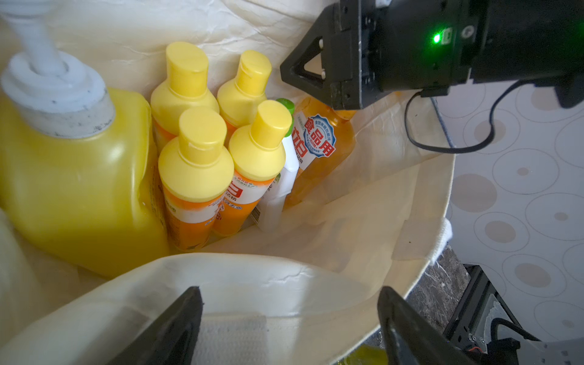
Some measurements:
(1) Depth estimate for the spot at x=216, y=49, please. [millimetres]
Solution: 176mm
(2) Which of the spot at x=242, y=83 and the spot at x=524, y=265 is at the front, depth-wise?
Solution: The spot at x=242, y=83
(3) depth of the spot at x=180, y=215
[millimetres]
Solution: 178mm
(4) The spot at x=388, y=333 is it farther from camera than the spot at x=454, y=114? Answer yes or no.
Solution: No
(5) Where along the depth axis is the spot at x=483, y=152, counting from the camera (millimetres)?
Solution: 536mm
